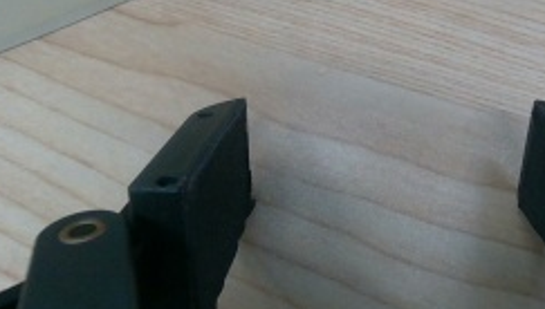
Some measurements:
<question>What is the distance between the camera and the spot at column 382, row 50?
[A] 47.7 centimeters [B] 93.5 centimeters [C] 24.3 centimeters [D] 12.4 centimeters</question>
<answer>D</answer>
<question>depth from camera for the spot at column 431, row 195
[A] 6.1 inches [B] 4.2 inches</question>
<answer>B</answer>
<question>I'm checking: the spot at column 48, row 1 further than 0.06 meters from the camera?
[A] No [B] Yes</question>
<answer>B</answer>
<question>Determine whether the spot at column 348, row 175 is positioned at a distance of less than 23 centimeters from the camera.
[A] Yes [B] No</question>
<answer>A</answer>
